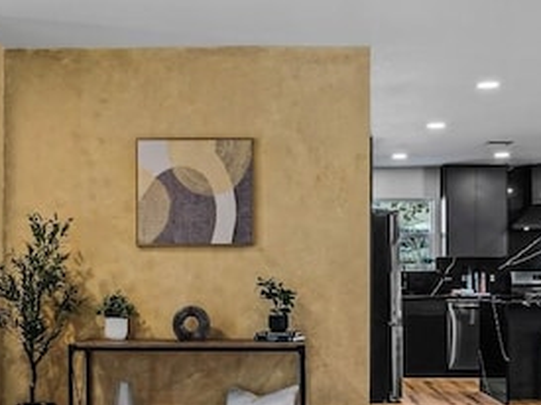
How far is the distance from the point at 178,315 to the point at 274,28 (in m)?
1.59

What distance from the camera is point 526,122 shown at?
25.4ft

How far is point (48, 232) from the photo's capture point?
198 inches

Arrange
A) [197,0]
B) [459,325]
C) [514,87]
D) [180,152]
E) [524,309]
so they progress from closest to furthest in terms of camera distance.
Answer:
[197,0]
[180,152]
[514,87]
[524,309]
[459,325]

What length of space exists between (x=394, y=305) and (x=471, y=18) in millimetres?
3999

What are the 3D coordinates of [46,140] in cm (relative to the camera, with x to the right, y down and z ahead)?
(-126, -35, 508)

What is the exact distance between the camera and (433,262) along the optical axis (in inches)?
416

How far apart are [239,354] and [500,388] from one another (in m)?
4.65

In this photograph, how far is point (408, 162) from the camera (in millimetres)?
10138

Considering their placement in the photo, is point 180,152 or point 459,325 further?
point 459,325

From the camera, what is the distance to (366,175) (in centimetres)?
503

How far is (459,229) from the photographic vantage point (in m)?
10.3

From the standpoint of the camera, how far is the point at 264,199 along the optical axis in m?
5.06

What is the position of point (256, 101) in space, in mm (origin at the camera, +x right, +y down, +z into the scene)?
(-79, -563, 5104)

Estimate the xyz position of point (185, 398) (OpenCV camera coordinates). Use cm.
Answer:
(-47, 109, 492)

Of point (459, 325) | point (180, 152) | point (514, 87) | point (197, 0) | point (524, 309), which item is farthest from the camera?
point (459, 325)

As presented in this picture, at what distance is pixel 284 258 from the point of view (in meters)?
5.02

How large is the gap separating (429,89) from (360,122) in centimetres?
142

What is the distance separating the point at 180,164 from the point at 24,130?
0.89m

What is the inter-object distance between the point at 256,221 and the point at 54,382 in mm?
1445

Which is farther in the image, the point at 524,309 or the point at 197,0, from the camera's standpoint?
the point at 524,309

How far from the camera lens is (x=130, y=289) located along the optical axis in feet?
16.4

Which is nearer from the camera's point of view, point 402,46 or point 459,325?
point 402,46
